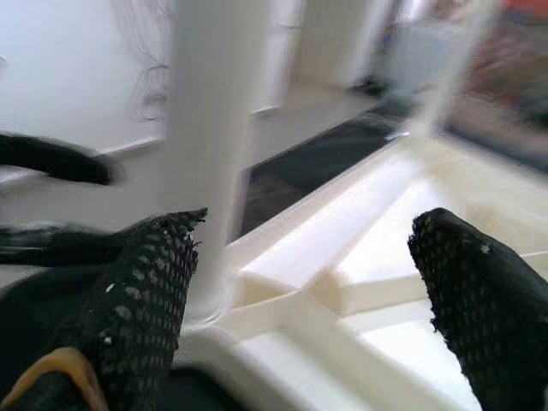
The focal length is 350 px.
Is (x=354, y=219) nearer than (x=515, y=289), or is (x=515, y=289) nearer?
(x=515, y=289)

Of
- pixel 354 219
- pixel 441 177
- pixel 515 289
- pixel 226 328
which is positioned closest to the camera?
pixel 515 289

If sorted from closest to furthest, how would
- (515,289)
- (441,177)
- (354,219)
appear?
(515,289) < (354,219) < (441,177)

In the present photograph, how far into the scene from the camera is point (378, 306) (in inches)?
9.00

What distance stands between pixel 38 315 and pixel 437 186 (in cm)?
40.4

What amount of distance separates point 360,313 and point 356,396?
5.3 centimetres

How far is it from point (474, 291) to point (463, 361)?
0.017 meters

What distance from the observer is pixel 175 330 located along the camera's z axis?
8.0 cm

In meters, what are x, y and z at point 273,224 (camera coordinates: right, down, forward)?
(0.001, 0.017, 0.255)

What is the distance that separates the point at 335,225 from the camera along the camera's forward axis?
0.955 ft

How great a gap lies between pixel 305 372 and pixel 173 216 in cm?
13.6

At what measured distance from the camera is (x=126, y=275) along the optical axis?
2.64 inches

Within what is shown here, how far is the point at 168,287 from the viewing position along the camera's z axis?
7.8cm

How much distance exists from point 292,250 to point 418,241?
16.1 cm

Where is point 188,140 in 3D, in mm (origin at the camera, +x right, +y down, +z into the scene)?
(-29, -21, 119)

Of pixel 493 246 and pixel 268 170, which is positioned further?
pixel 268 170

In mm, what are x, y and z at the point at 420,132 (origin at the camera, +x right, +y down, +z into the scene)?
(206, -96, 480)

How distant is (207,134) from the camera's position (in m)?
0.118

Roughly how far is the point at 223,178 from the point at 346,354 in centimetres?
12.4

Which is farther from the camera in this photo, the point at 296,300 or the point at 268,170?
the point at 268,170

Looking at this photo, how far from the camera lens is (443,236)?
8.5cm

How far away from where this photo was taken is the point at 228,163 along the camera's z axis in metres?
0.127

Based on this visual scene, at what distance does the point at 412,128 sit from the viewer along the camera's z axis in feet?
1.607
